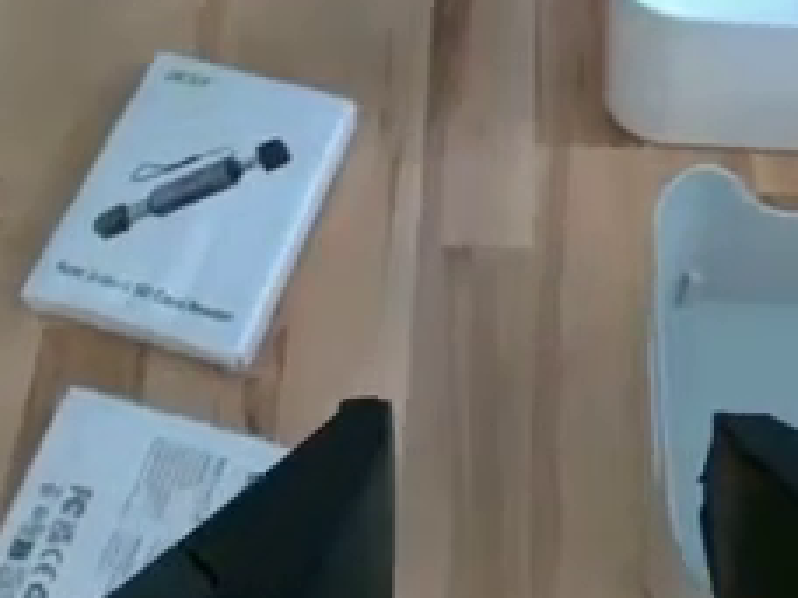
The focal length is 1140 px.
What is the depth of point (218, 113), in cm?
43.6
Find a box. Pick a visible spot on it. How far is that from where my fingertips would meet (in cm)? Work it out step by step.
Where the fingertips would meet: pixel (565, 439), depth ≈ 10.9 cm
Box: pixel (166, 264), depth ≈ 40.2 cm
Forward = object depth − fingertip depth = 40.2 − 10.9 = 29.3 cm
Right of the fingertips ≈ -11.3 cm
Down from the fingertips ≈ -1.2 cm
Total distance = √(forward² + right² + down²) = √(29.3² + (-11.3)² + (-1.2)²) = 31.4 cm
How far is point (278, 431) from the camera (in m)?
0.386
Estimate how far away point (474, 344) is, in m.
0.404
